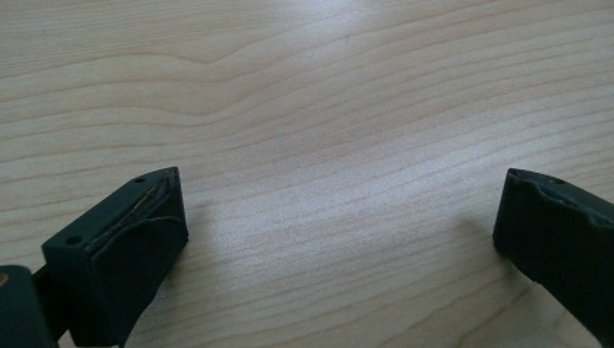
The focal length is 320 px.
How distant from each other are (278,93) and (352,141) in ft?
0.110

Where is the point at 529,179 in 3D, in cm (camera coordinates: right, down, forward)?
(5.2, 0.1, 7.3)

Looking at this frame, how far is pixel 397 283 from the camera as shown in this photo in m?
0.090

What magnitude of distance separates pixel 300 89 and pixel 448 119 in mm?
55

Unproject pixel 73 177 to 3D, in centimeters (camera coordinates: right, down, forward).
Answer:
(-7.8, 0.1, 10.4)

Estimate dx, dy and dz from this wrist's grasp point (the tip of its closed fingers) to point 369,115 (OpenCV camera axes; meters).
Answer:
(0.013, -0.023, 0.002)

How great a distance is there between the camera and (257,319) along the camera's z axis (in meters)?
0.086

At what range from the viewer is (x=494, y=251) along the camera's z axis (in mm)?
93

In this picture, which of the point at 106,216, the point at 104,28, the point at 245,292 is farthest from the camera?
the point at 104,28

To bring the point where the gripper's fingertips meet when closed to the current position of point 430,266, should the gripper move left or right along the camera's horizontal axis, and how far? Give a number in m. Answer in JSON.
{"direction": "right", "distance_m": 0.026}

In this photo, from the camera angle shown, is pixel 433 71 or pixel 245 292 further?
pixel 433 71

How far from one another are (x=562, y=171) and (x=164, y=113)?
0.139 meters

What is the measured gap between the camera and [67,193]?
0.102 metres

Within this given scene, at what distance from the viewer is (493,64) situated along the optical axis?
123 millimetres

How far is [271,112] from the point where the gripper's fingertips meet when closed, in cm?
3.3

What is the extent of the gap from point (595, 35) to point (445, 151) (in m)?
0.089

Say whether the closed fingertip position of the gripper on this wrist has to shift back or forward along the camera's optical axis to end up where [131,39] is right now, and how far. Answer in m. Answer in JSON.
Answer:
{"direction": "forward", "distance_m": 0.018}

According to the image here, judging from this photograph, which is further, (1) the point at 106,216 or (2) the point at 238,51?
(2) the point at 238,51

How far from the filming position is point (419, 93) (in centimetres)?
11.7

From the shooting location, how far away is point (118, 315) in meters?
0.061

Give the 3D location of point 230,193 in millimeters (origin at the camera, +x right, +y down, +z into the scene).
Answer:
(-25, 6, 101)

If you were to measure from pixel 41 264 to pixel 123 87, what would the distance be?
2.60 inches

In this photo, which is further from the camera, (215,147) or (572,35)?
(572,35)

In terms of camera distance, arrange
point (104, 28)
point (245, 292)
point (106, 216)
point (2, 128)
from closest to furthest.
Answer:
point (106, 216) → point (245, 292) → point (2, 128) → point (104, 28)

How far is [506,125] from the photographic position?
4.37 inches

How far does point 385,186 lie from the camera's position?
10.2 centimetres

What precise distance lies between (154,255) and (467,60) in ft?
0.421
